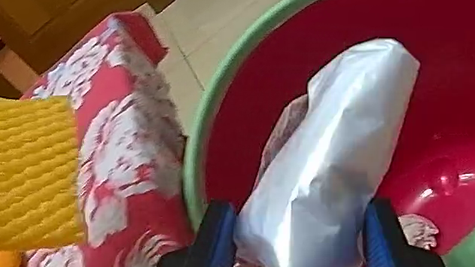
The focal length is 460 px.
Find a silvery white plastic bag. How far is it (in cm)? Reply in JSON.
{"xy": [301, 218], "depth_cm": 10.5}
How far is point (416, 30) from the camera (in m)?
0.34
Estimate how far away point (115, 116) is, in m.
0.34
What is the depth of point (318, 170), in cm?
10.9
